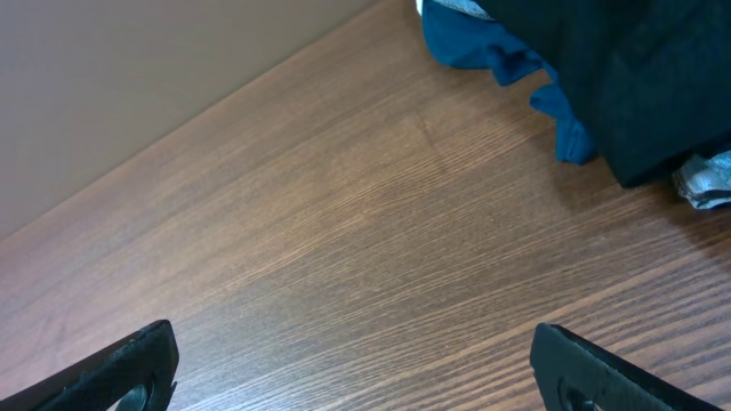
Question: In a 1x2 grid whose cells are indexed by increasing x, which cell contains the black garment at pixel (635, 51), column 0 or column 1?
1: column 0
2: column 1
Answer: 2: column 1

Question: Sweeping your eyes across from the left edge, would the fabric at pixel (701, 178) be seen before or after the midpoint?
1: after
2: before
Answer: 1: after

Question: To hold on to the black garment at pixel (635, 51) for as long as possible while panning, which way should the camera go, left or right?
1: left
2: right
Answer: 2: right

